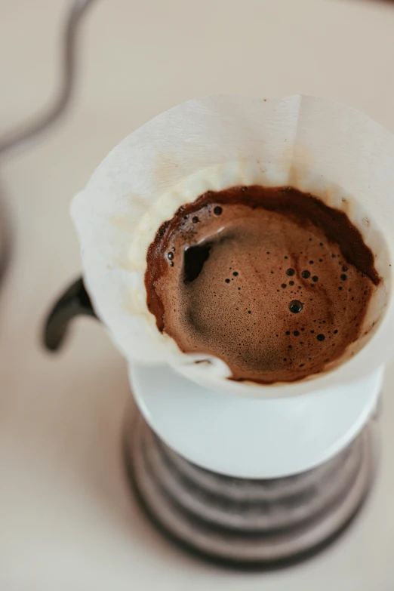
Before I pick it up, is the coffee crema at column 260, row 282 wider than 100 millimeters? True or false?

false

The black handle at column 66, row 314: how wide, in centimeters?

approx. 1.8 centimeters

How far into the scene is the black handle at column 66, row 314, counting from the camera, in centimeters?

approx. 37.0 centimeters

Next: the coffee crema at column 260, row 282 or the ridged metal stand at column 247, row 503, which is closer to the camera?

the coffee crema

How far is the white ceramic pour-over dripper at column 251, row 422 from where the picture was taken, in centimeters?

approx. 38.1 centimeters

